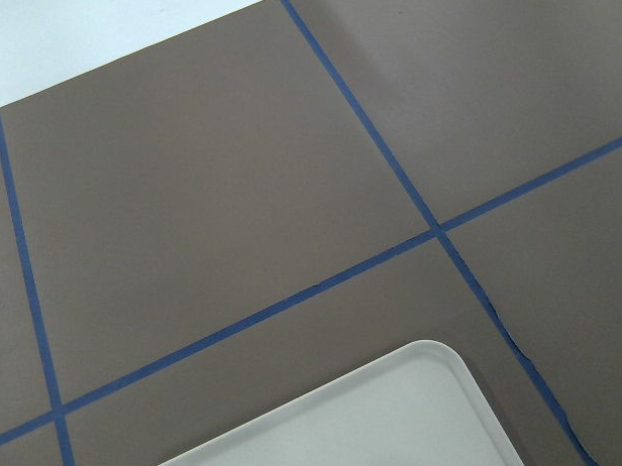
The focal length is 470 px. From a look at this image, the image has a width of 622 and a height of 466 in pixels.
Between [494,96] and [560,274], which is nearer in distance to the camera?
[560,274]

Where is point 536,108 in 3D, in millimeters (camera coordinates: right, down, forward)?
(251, -139, 523)

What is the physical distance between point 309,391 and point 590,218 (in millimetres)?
322

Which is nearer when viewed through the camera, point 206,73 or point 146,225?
point 146,225

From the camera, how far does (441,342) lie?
1.398ft

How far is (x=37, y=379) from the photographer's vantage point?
44.5cm

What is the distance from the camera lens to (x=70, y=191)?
53.2 cm

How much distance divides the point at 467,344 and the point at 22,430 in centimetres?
41.4

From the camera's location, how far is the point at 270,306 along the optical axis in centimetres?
45.6

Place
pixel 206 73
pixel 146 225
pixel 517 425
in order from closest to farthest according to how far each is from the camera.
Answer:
1. pixel 517 425
2. pixel 146 225
3. pixel 206 73

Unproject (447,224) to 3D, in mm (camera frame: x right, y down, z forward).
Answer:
(138, -9, 475)

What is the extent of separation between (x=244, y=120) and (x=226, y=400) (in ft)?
1.02

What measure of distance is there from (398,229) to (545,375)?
18.6 cm

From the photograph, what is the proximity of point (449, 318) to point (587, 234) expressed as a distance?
162 millimetres

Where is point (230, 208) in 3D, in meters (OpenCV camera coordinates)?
(-0.086, -0.027, 0.505)

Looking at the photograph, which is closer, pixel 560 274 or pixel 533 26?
pixel 560 274

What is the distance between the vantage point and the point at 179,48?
1.996 ft

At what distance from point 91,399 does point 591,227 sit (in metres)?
0.51

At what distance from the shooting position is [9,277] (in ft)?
1.62

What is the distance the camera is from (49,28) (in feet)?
2.62

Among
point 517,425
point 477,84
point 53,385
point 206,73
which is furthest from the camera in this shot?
point 206,73

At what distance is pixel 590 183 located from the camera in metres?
0.48

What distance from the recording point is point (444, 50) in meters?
0.57
